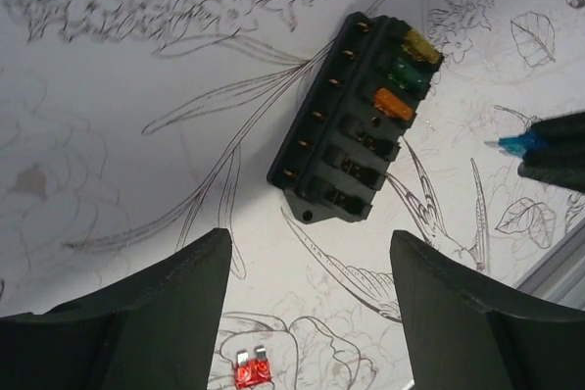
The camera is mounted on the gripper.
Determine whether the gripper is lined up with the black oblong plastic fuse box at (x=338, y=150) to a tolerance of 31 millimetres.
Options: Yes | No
Yes
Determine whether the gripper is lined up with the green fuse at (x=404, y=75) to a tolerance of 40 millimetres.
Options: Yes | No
No
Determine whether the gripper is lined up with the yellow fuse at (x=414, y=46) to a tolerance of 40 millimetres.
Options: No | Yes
No
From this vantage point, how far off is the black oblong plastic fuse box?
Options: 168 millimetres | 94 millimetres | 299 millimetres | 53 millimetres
168 millimetres
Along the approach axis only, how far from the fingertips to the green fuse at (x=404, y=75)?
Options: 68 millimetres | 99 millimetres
68 millimetres
